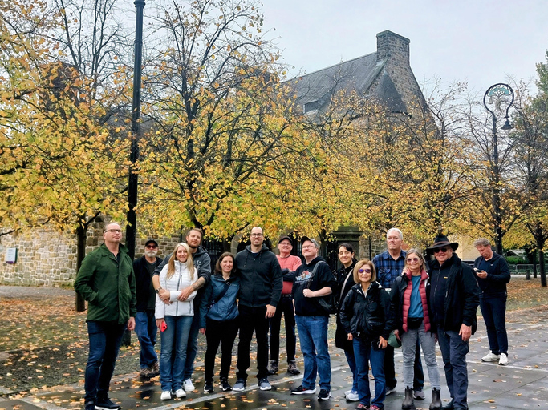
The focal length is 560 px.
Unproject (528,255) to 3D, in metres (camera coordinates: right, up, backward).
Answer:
(21.51, -4.24, -46.77)

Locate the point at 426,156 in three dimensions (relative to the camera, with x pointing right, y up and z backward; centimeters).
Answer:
(552, 176, -2008)

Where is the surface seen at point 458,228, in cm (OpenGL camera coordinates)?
(683, -88, -2051)

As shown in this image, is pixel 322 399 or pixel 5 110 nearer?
pixel 322 399

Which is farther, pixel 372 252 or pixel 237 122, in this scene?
pixel 372 252

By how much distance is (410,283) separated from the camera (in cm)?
602

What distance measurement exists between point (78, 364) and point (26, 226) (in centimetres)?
898

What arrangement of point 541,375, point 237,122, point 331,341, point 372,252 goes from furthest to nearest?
1. point 372,252
2. point 237,122
3. point 331,341
4. point 541,375

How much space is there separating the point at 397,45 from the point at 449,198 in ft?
60.3

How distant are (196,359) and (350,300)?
12.3 feet

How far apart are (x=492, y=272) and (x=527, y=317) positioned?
7407 millimetres

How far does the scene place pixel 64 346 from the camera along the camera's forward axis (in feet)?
32.7

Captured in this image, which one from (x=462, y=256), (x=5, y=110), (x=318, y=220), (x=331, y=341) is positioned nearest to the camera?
(x=5, y=110)

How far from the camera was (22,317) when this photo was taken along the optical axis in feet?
47.3

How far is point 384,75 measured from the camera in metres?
33.0

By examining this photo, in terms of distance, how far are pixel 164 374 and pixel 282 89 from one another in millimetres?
9189

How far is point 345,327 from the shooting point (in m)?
6.08

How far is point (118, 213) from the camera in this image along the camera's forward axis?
10.4 metres

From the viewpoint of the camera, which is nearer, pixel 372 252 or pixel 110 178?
pixel 110 178

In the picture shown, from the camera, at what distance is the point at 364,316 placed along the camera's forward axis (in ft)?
19.2

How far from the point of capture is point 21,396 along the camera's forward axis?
6511 millimetres

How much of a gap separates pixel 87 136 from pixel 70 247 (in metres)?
15.0

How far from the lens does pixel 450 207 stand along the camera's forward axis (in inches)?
750
